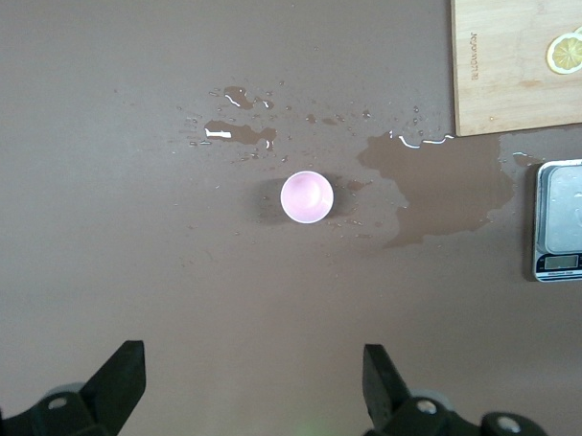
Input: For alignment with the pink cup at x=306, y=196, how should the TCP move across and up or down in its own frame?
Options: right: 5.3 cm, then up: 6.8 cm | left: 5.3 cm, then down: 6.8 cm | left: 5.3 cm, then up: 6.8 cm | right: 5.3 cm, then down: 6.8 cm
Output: right: 5.3 cm, then up: 6.8 cm
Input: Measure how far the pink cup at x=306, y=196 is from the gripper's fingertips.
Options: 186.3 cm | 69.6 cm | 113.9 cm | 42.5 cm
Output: 42.5 cm
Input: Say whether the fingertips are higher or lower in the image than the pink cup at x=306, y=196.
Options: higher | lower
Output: lower
